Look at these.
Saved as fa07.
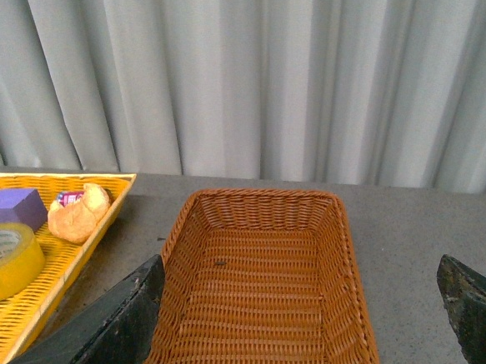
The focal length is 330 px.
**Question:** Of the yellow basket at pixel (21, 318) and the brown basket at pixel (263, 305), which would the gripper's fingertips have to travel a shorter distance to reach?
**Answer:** The brown basket

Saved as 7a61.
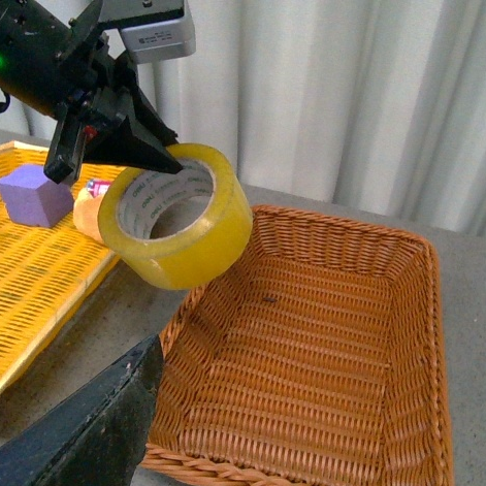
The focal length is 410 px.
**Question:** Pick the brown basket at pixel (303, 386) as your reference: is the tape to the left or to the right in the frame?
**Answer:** Left

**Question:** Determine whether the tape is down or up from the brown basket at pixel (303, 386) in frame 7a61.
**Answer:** Up

